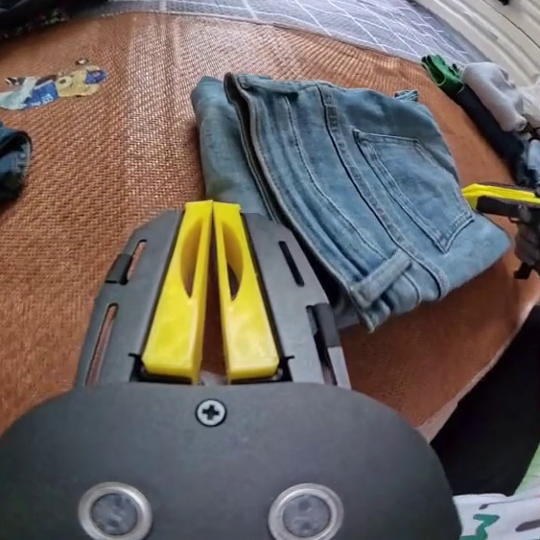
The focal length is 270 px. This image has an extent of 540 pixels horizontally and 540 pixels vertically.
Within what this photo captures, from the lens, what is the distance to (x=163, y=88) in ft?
1.009

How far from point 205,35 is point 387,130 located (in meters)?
0.404

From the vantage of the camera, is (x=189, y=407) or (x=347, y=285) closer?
(x=189, y=407)

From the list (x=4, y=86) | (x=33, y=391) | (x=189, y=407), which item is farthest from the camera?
(x=4, y=86)

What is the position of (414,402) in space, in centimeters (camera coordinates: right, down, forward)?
(18.2, 17.0, 30.1)

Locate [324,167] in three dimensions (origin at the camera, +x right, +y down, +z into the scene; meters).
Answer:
(0.063, -0.109, 0.282)

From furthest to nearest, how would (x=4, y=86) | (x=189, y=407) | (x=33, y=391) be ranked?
(x=4, y=86)
(x=33, y=391)
(x=189, y=407)

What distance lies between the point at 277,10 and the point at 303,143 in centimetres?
67.6

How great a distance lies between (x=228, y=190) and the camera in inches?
9.54

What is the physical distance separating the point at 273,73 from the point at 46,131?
40.5cm

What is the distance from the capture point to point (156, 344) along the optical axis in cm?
7.0

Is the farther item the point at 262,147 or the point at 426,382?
the point at 426,382

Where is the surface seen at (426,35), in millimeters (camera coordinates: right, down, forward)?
(1015, -1240, 1045)

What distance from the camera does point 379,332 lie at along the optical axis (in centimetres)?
29.8

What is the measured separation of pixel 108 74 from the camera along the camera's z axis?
0.282 metres

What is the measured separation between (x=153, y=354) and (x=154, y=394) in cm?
1.5

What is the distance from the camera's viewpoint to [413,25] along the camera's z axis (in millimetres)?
1061

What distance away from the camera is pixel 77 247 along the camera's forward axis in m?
0.211

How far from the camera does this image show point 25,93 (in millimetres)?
224

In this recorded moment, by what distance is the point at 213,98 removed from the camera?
26.2 centimetres

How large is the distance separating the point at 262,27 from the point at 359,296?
2.145 feet

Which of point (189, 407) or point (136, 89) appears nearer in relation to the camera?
point (189, 407)
